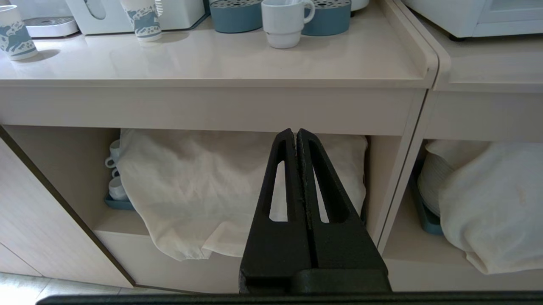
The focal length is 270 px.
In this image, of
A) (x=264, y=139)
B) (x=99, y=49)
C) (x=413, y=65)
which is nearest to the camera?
(x=413, y=65)

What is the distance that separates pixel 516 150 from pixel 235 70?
1.885 feet

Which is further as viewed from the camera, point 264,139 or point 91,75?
point 264,139

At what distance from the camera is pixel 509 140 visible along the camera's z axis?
1.408 ft

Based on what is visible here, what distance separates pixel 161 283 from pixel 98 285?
0.971 ft

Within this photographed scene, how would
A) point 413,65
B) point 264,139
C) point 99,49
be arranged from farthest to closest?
point 264,139
point 99,49
point 413,65

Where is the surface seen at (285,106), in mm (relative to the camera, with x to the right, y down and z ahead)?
(22, -76, 445)

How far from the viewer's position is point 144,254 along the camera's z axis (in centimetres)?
87.7

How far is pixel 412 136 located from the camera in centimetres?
45.5

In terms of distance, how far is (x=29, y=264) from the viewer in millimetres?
1057

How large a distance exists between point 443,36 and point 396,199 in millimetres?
314

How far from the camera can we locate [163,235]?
2.595 feet

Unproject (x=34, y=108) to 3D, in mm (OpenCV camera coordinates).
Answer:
(-457, -88, 530)

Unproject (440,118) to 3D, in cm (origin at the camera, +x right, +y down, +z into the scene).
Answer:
(25.8, -5.3, 42.0)

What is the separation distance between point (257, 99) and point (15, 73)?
0.46m

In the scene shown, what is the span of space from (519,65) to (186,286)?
1084mm

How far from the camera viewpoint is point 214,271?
0.88m

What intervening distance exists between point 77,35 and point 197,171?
1.469 ft

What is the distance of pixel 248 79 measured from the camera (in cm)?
41.9

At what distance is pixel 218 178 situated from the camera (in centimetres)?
73.6

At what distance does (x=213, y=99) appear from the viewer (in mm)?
457

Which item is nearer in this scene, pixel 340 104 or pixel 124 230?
pixel 340 104

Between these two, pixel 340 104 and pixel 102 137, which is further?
pixel 102 137
